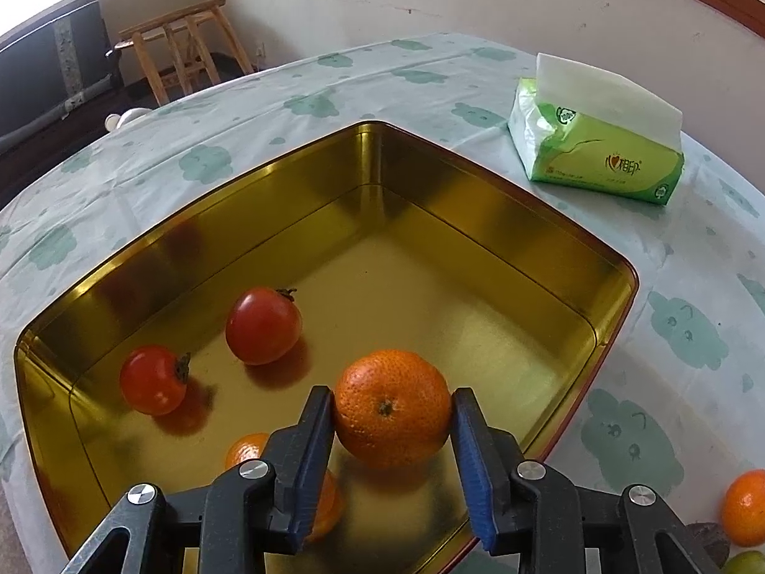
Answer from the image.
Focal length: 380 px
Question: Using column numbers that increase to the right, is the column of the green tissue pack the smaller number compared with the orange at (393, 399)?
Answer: No

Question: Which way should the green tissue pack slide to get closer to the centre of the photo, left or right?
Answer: Left

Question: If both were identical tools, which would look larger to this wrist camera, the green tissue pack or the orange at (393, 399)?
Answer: The orange

